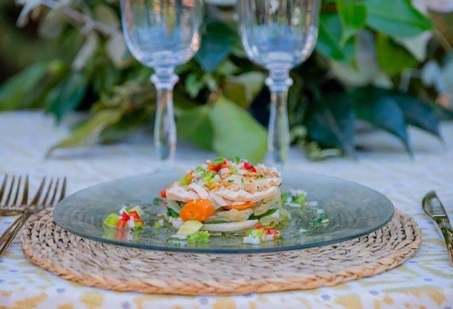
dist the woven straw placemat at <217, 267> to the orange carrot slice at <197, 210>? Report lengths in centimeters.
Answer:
10.6 cm
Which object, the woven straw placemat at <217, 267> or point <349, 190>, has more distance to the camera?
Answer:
point <349, 190>
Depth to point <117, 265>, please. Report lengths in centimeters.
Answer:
94.4 cm
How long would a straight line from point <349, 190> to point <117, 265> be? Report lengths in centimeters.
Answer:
30.4 cm
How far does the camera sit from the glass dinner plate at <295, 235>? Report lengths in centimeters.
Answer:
101.6 cm
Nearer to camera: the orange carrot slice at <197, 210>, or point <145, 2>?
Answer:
the orange carrot slice at <197, 210>
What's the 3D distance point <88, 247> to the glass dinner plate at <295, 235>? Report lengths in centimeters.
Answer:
18.2 cm
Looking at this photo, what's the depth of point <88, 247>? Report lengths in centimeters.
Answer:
99.4 cm
